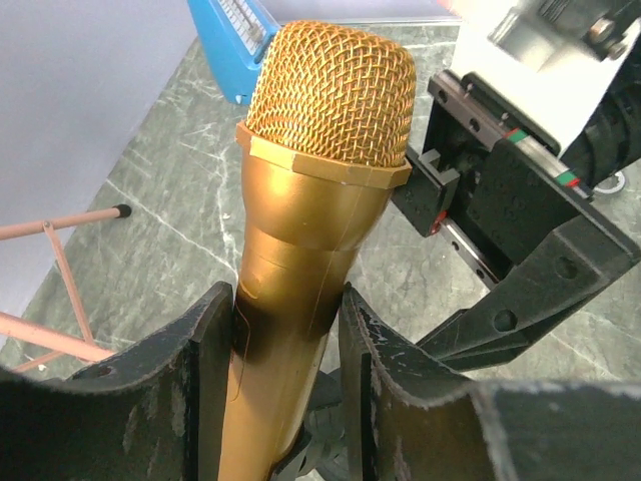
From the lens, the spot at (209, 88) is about 0.687 meters away.
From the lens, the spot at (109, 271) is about 0.578 meters away.
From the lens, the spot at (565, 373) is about 0.360 meters away.
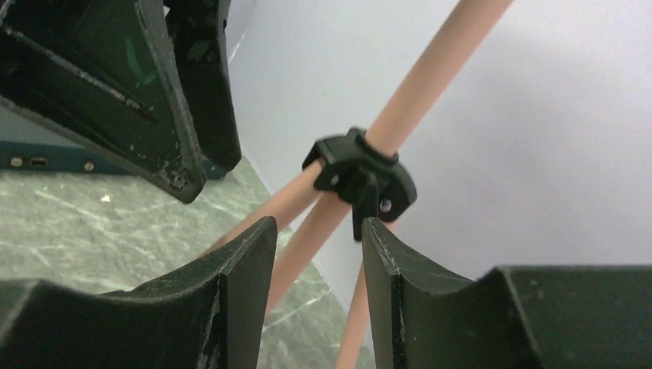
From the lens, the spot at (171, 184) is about 0.135 meters away.
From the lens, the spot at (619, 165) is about 0.321 meters away.
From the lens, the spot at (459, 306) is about 0.043 meters away.
